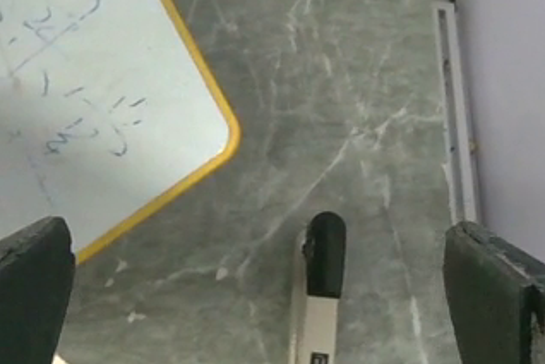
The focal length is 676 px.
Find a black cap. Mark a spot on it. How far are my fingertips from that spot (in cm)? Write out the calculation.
Where the fingertips would meet: pixel (269, 226), depth ≈ 14.9 cm
Black cap: pixel (324, 255), depth ≈ 49.5 cm
Forward = object depth - fingertip depth = 49.5 - 14.9 = 34.6 cm
Right of the fingertips ≈ 3.3 cm
Down from the fingertips ≈ 6.0 cm
Total distance = √(forward² + right² + down²) = √(34.6² + 3.3² + 6.0²) = 35.3 cm
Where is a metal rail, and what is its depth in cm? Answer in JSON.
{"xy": [460, 121], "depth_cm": 64.9}
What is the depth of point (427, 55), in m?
0.666
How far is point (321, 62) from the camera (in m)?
0.641
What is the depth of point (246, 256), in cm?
54.1
